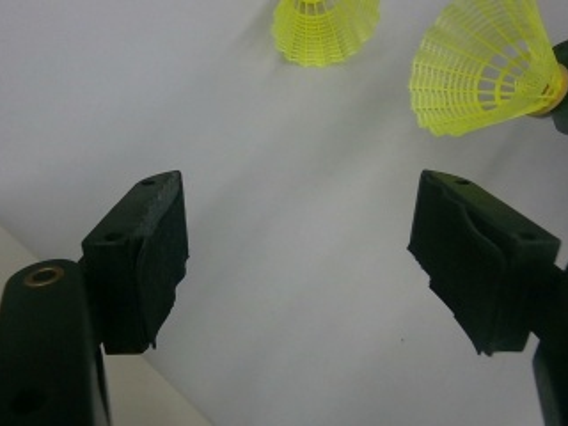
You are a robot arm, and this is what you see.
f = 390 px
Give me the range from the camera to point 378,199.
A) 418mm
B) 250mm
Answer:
B
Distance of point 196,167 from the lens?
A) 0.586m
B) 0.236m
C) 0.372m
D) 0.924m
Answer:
B
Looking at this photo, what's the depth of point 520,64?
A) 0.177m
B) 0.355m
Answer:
A
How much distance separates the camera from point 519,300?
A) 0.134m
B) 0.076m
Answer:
B
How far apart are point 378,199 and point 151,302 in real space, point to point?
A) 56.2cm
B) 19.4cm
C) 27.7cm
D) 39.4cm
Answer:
B
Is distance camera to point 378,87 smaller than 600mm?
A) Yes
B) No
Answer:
A
